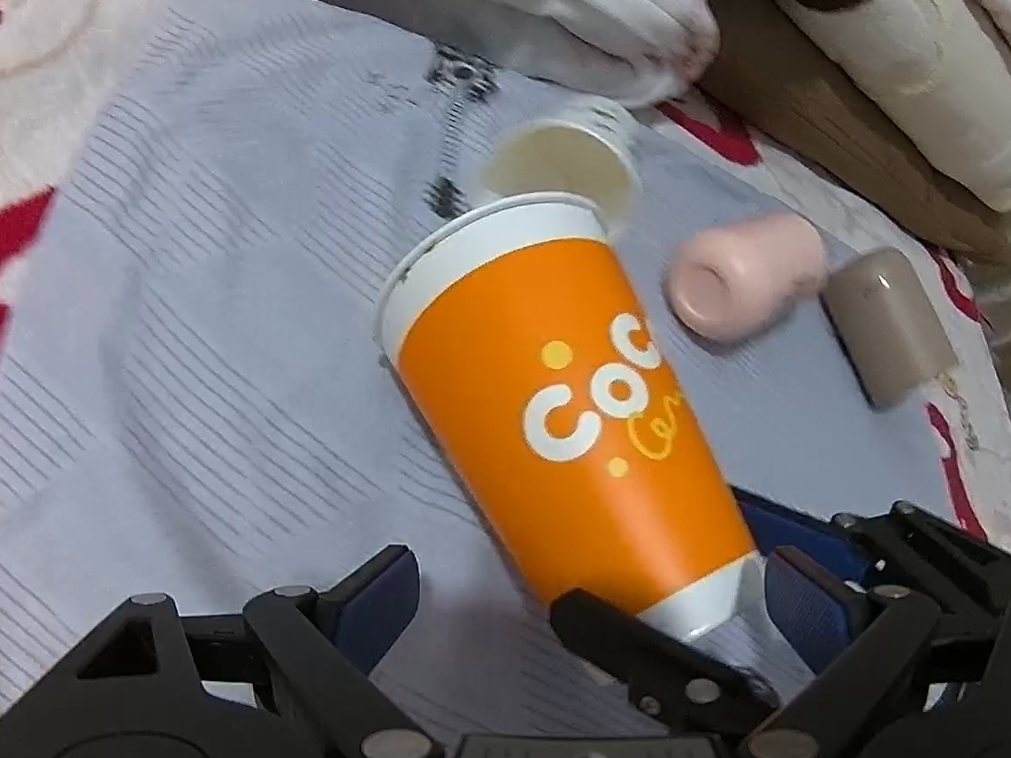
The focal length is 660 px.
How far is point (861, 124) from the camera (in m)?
0.565
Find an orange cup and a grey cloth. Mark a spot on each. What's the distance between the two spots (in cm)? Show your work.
Orange cup: at (511, 325), depth ≈ 16.9 cm
Grey cloth: at (202, 428), depth ≈ 18.1 cm
Offset in the image plane ≈ 10.5 cm
Depth offset = 18.1 − 16.9 = 1.2 cm
Distance = √(offset in the image plane² + depth offset²) = √(10.5² + 1.2²) = 10.6 cm
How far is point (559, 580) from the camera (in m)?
0.169
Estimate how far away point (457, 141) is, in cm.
29.6
